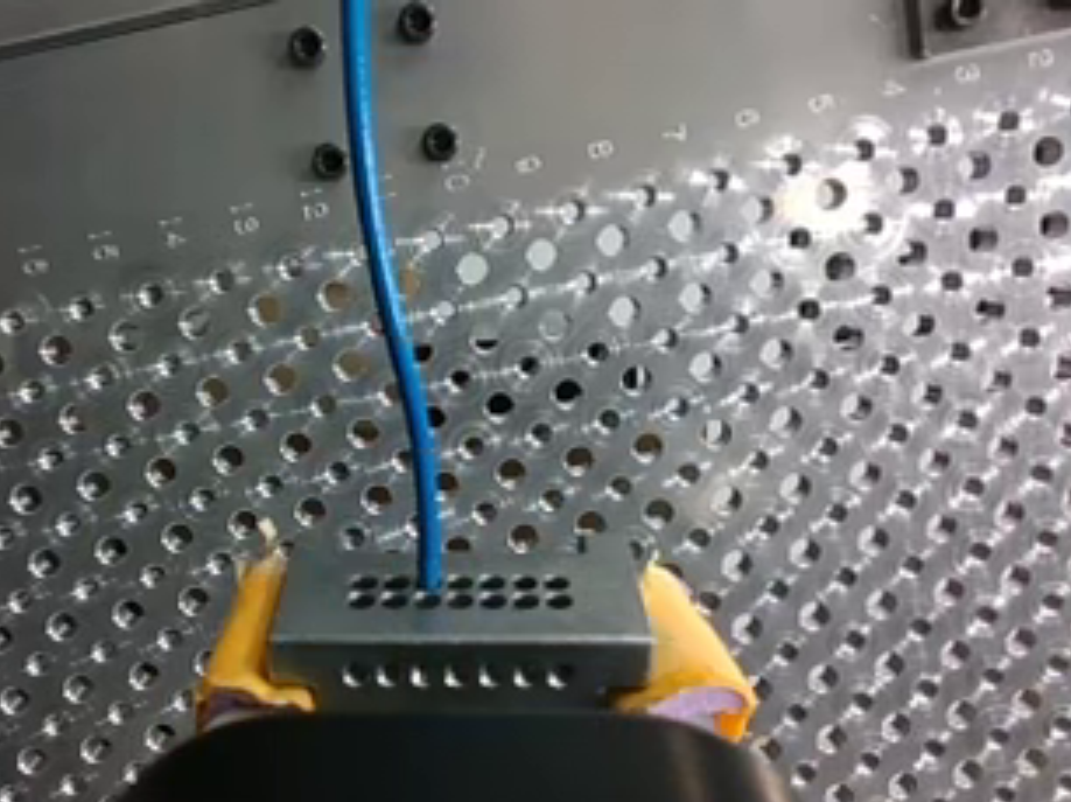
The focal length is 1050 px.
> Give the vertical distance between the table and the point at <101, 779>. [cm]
0.0 cm
